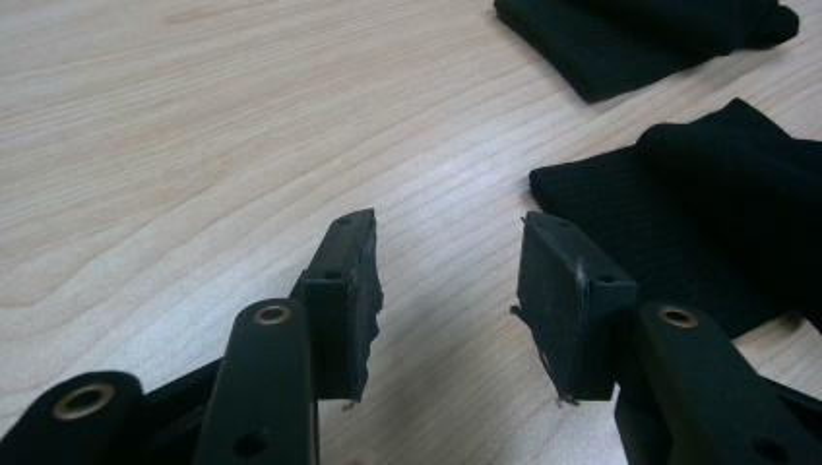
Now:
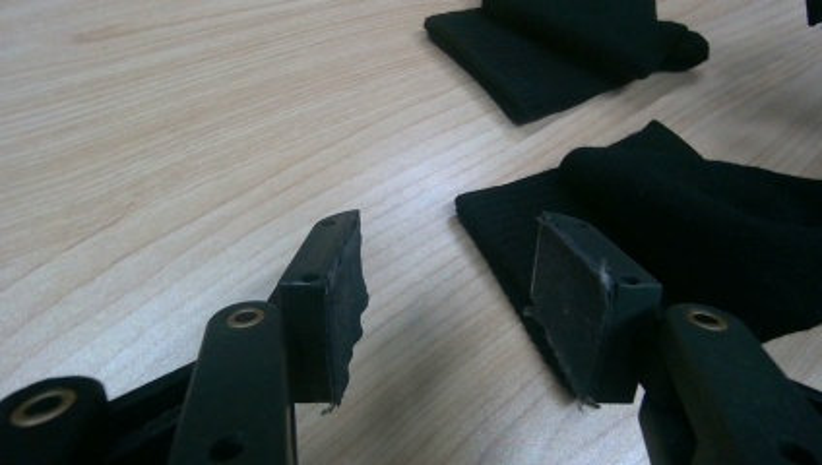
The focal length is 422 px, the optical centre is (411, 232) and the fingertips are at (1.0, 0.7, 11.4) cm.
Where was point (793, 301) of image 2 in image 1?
out of view
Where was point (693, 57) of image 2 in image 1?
[780, 33]
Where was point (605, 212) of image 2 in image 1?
[686, 189]
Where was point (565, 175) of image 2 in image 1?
[641, 152]
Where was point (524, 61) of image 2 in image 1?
[597, 38]
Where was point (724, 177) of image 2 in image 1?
[815, 155]
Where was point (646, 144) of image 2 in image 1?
[729, 122]
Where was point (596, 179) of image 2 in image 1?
[674, 156]
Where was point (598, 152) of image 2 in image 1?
[678, 128]
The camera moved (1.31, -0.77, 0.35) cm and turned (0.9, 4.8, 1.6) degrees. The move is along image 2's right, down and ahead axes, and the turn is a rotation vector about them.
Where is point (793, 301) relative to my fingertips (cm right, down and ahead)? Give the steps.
In image 1: out of view, so can't triangulate
Depth by eye ~ 11.9 cm
Right of the camera = (x - centre x) * depth / focal length = (793 - 411) * 11.9 / 422 = 10.8 cm
Down from the camera = (y - centre y) * depth / focal length = (301 - 232) * 11.9 / 422 = 1.9 cm
Offset = (right, down, depth) - fingertips = (10.8, 1.9, 11.9) - (1.0, 0.7, 11.4) = (9.8, 1.2, 0.5) cm
Is that point where the fingertips would close? no
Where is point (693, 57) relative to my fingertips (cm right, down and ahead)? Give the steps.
In image 1: (780, 33)
Lens distortion: small
With the camera's turn undone = (780, 33) rotated by (-0.9, -4.8, -1.6) degrees = (714, 45)
Disparity in x = 714 - 693 = 21 px
Pixels from centre = 714 - 411 = 303 px
Depth = (focal length * move right - pixels from centre * move ahead) / disparity = (422 * 1.31 - 303 * 0.35) / 21 = (552.82 - 106.05) / 21 = 446.77 / 21 = 21.3 cm
Right of the camera ~ 14.4 cm
Down from the camera ~ -9.0 cm
Offset = (right, down, depth) - fingertips = (14.4, -9.0, 21.3) - (1.0, 0.7, 11.4) = (13.4, -9.7, 9.9) cm
Is that point where the fingertips would close? no
